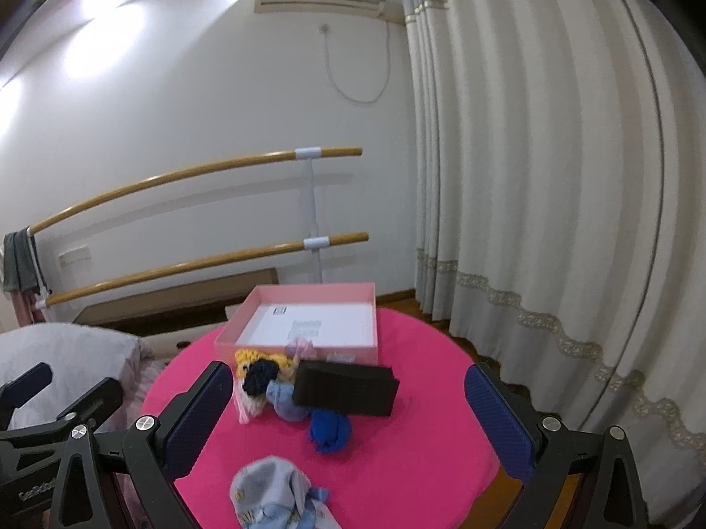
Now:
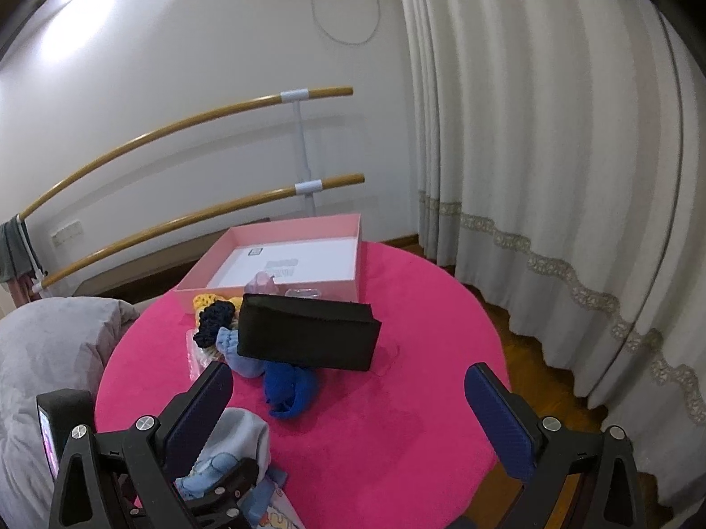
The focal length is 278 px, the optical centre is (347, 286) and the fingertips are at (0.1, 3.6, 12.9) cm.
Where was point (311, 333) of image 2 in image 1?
[351, 389]
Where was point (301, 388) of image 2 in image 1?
[342, 430]
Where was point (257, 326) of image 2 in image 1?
[308, 383]
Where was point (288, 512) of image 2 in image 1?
out of view
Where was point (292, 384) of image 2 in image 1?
[336, 427]
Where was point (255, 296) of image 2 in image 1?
[308, 361]
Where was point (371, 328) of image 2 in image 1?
[392, 384]
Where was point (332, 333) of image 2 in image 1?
[366, 390]
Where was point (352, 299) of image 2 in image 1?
[377, 363]
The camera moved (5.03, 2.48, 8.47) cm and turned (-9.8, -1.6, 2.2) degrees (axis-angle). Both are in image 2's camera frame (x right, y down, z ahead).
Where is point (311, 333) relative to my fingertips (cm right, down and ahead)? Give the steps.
Match in image 1: (351, 389)
Lens distortion: small
Corrected for the turn = (351, 389) rotated by (9.8, 1.6, -2.2) degrees = (361, 337)
Disparity in x = 361 - 311 = 50 px
Pixels from centre = 361 - 347 = 14 px
Depth = (focal length × move right - pixels from centre × move ahead) / disparity = (278 × 5.03 - 14 × 8.47) / 50 = (1398.34 - 118.58) / 50 = 1279.76 / 50 = 25.6 cm
Right of the camera = (x - centre x) × depth / focal length = (311 - 347) × 25.6 / 278 = -3.3 cm
Down from the camera = (y - centre y) × depth / focal length = (333 - 286) × 25.6 / 278 = 4.3 cm
Offset = (right, down, depth) - fingertips = (-3.3, 4.3, 25.6) - (0.1, 3.6, 12.9) = (-3.4, 0.7, 12.7) cm
Between the fingers? no
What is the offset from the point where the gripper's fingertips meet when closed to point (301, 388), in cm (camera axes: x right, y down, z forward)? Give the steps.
Match in image 1: (342, 430)
Lens distortion: too large to triangulate
Depth by eye ≈ 23.9 cm
Right of the camera ≈ -4.2 cm
Down from the camera ≈ 9.3 cm
Offset = (right, down, depth) - fingertips = (-4.2, 9.3, 23.9) - (0.1, 3.6, 12.9) = (-4.3, 5.7, 11.0) cm
Between the fingers? no
